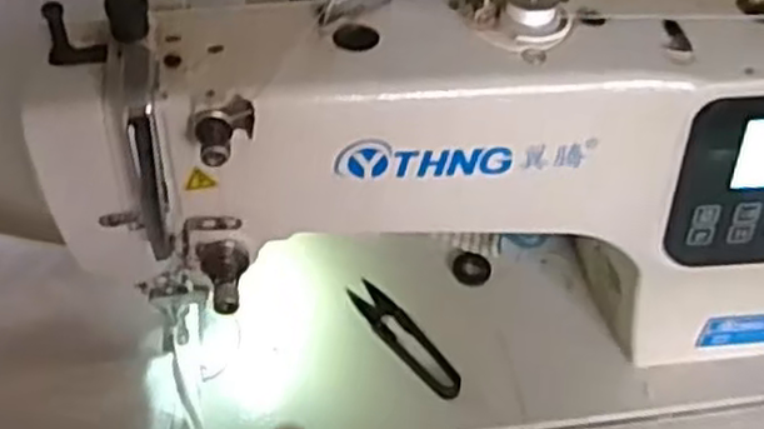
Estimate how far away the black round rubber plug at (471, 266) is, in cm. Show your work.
Endpoints: (450, 268), (492, 268)
Real span: about 2.8 cm
Span in the image = 492 - 450 = 42 px
Focal length: about 910 px
Depth = focal length * real span / span in the image = 910 * 2.8 / 42 = 60.7 cm
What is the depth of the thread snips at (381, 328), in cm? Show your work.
Endpoints: (348, 289), (455, 399)
Real span: about 9.5 cm
Span in the image = sqrt((455 - 348)^2 + (399 - 289)^2) = 153 px
Depth = focal length * real span / span in the image = 910 * 9.5 / 153 = 56.5 cm
